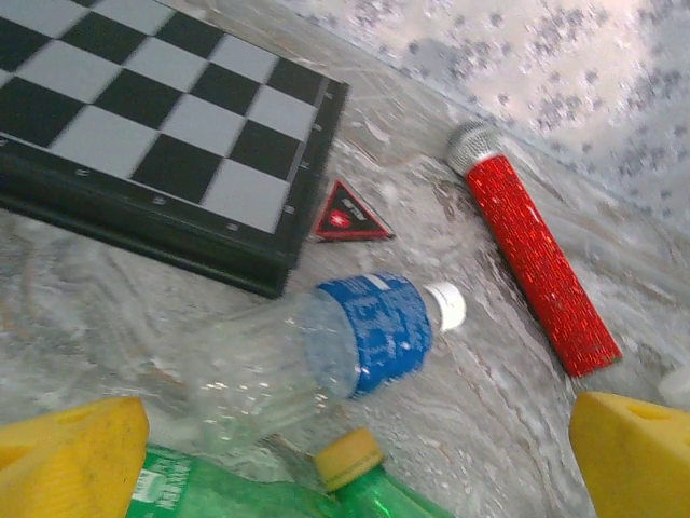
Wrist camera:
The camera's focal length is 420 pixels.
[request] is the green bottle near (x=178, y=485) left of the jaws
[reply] yes
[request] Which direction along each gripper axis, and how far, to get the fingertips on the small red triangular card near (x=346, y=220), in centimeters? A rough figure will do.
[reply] It's 1 cm to the left, 4 cm down and 22 cm forward in the gripper's frame.
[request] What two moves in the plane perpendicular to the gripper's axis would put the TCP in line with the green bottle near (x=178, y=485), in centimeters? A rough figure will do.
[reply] To line the gripper up with the green bottle near (x=178, y=485) in its own frame, it should move 6 cm to the left and 7 cm down.
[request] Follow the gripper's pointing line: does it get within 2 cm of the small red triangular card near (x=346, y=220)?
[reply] no
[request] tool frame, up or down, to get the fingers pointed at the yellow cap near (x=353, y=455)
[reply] To aim directly at the yellow cap near (x=353, y=455), the end effector must shift, in its own frame, down.
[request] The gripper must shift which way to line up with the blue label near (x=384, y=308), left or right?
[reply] That's right.
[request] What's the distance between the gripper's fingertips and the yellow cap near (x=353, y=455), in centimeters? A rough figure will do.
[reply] About 11 cm straight-line.
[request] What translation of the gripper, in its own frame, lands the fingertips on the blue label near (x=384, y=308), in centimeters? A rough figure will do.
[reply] The hand-frame displacement from the fingertips to the blue label near (x=384, y=308) is 1 cm to the right, 4 cm down and 11 cm forward.
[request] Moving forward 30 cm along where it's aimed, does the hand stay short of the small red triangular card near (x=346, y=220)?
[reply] no
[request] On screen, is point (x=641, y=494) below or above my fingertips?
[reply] Point (x=641, y=494) appears below the fingertips in the picture.
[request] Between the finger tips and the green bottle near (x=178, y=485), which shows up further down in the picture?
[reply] The green bottle near (x=178, y=485) is further down in the picture.
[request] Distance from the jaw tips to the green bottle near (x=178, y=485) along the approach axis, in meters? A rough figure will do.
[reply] About 0.03 m along the axis.
